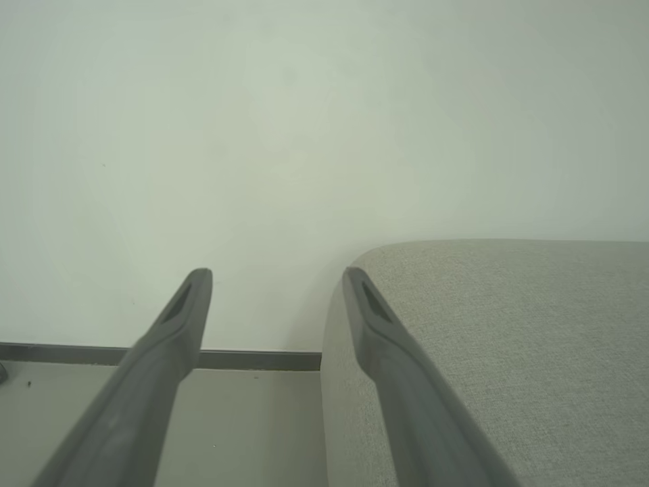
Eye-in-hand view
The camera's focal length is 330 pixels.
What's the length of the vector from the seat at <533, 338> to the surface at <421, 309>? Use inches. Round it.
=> Around 4 inches.
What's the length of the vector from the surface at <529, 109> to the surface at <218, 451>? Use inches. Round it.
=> Around 27 inches.
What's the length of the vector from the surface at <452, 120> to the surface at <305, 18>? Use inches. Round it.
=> Around 9 inches.
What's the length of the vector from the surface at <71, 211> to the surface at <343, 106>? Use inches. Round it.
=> Around 18 inches.
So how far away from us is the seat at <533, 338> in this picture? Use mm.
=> The depth is 274 millimetres.
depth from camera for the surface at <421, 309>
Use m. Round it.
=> Maybe 0.33 metres.
